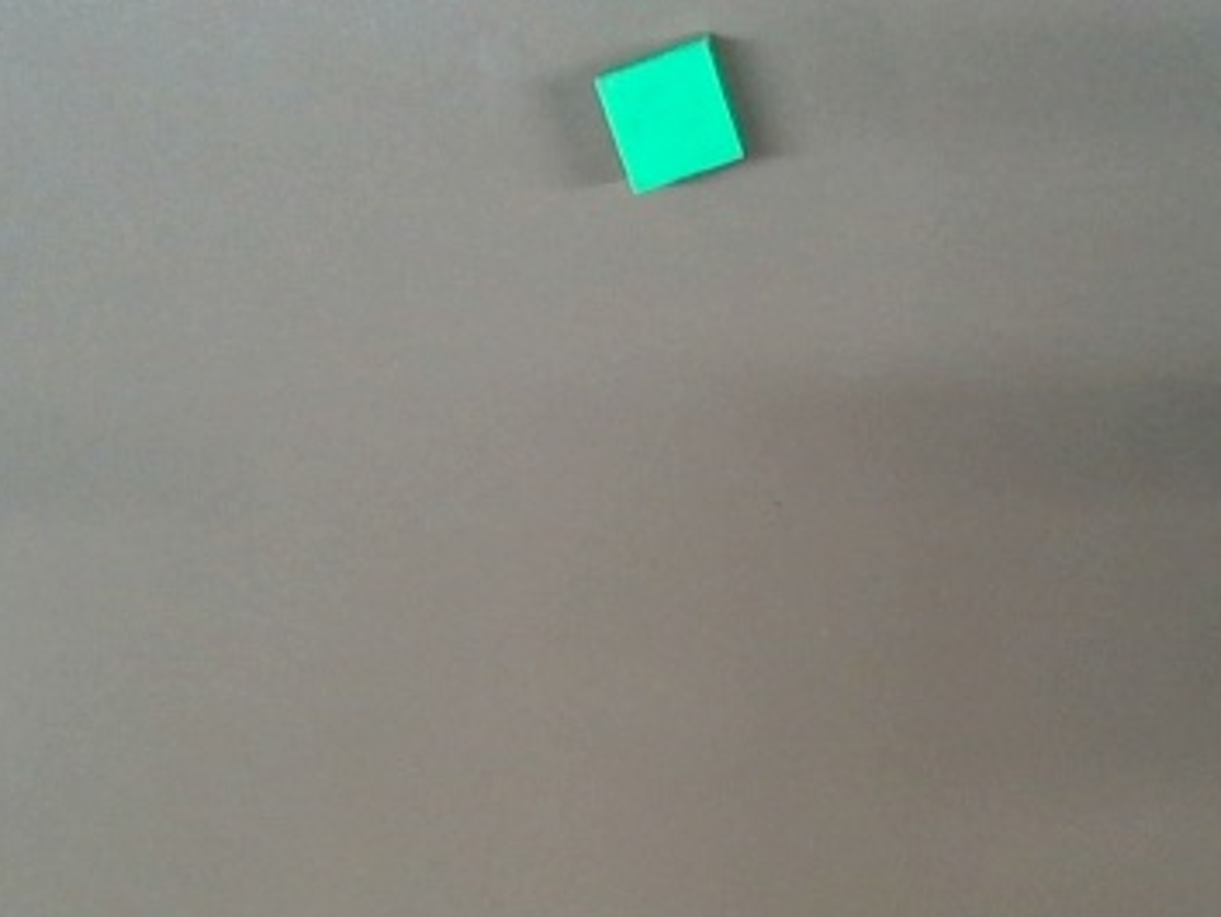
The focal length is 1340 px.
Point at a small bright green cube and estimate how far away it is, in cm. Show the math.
Location: (669, 109)
Opposite edges: (652, 57), (691, 175)
Size in pixels = sqrt((691 - 652)^2 + (175 - 57)^2) = 124 px
Actual size: about 3.5 cm
Depth = focal length * actual size / size in pixels = 1340 * 3.5 / 124 = 37.8 cm
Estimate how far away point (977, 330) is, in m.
0.45
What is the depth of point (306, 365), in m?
0.46
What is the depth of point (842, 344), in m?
0.46
